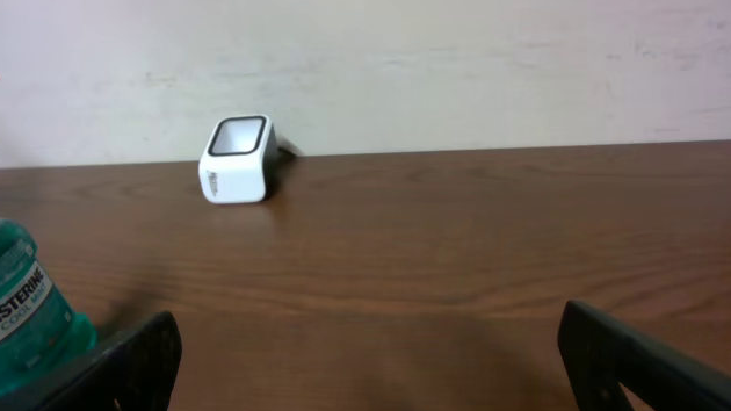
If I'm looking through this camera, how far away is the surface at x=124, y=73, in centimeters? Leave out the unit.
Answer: 58.6
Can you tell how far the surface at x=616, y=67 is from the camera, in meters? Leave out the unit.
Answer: 0.508
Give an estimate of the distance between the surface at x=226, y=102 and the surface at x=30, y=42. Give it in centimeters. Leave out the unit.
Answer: 31.9
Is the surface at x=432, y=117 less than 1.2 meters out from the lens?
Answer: yes
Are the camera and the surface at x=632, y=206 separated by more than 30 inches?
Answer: no
